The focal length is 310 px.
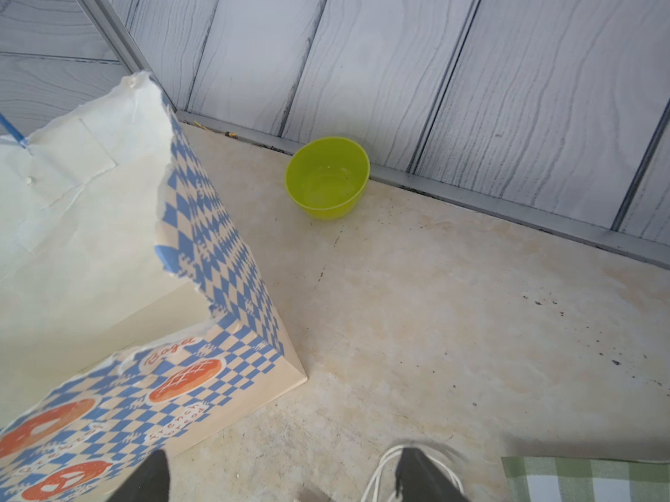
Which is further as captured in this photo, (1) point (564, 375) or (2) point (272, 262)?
(2) point (272, 262)

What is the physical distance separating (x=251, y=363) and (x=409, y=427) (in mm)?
196

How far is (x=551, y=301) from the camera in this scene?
14.35 inches

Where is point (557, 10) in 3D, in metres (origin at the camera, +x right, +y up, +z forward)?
(0.182, 0.186, 0.312)

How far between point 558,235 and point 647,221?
0.071 metres

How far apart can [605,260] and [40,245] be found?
53.4 centimetres

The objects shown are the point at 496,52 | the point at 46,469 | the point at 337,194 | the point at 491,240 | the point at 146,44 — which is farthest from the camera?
the point at 146,44

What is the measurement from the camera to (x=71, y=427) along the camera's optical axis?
12.8 centimetres

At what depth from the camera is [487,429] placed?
31.7 centimetres

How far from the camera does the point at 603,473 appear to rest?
0.288m

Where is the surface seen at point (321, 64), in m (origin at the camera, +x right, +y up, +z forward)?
(-0.021, 0.216, 0.413)

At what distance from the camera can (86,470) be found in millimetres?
184

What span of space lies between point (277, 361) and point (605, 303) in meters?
0.337

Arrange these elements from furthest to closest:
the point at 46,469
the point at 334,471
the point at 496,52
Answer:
the point at 496,52, the point at 334,471, the point at 46,469

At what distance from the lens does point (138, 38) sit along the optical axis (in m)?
0.502

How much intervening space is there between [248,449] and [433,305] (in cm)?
25.9

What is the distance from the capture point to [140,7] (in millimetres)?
458

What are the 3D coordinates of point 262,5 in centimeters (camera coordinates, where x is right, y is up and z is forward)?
(-9.2, 27.9, 39.8)

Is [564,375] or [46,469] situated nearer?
[46,469]

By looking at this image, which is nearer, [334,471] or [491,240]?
[334,471]

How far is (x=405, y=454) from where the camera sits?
0.302ft

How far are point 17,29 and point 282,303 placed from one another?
518 mm

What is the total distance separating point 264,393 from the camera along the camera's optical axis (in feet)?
0.986
